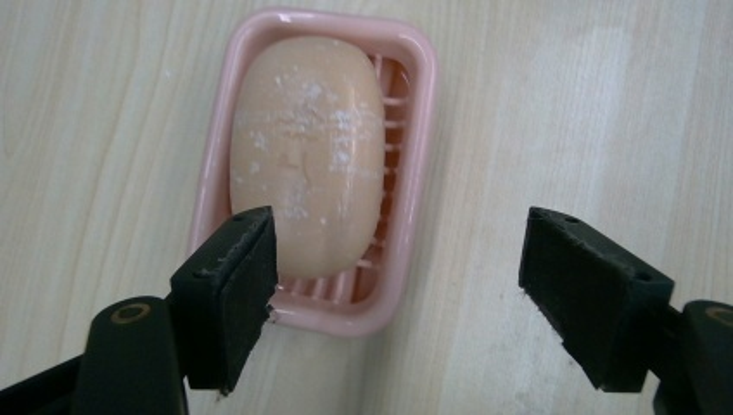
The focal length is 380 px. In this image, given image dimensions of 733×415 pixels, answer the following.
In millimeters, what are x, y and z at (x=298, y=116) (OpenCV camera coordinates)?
(-24, -32, 131)

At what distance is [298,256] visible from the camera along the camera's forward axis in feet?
0.44

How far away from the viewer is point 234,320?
0.07 meters

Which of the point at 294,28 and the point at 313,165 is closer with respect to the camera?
the point at 313,165

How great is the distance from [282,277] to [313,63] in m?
0.08

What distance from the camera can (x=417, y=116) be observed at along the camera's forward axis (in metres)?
0.14

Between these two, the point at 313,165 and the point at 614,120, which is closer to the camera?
the point at 313,165

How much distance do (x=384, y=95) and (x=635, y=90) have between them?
4.44 inches

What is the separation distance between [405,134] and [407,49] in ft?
0.11

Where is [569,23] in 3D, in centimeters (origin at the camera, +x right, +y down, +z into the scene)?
(9.3, -8.4, 17.0)

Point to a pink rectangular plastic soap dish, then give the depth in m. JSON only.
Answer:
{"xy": [414, 173], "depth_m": 0.140}

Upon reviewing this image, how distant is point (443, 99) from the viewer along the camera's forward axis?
172mm

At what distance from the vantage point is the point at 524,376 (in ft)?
0.54

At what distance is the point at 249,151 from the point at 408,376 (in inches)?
4.63

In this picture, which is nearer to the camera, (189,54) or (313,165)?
(313,165)

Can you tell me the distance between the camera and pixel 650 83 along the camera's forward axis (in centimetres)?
16.6

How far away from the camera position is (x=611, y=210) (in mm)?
164

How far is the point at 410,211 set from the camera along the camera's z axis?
0.459ft
